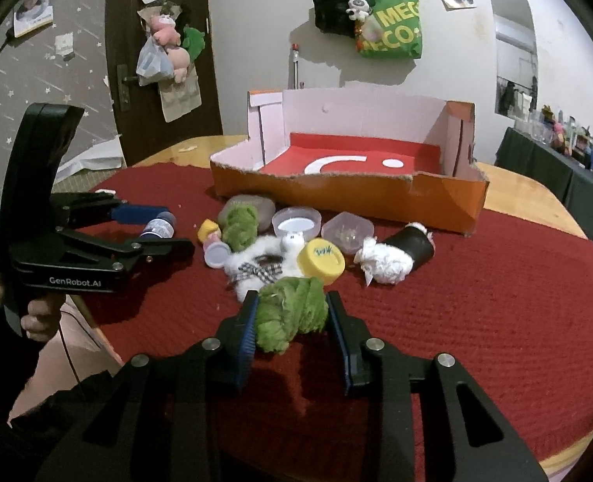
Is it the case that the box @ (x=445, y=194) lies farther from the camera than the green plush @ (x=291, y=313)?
yes

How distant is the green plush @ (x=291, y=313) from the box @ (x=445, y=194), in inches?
approx. 5.8 inches

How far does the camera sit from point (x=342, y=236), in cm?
approx. 17.9 centimeters

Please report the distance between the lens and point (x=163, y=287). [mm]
approx. 160 millimeters

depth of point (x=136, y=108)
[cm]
approx. 89.9 centimeters

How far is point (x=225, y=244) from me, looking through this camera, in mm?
approx. 170 millimeters

